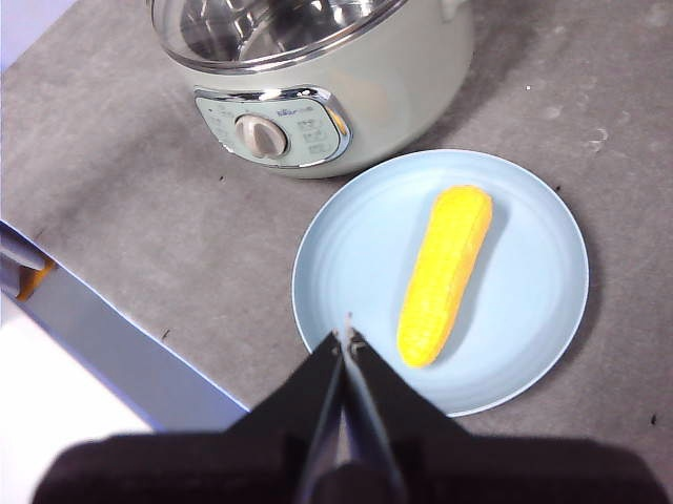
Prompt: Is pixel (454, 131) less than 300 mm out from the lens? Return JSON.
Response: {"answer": false}

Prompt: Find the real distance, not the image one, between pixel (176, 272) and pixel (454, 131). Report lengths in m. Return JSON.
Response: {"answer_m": 0.274}

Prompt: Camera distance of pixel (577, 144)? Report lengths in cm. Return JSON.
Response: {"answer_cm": 36.6}

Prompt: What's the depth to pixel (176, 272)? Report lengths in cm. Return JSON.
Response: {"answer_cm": 42.4}

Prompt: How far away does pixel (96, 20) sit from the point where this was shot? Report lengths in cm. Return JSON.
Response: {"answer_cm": 69.4}

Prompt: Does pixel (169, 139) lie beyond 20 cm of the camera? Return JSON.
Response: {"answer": true}

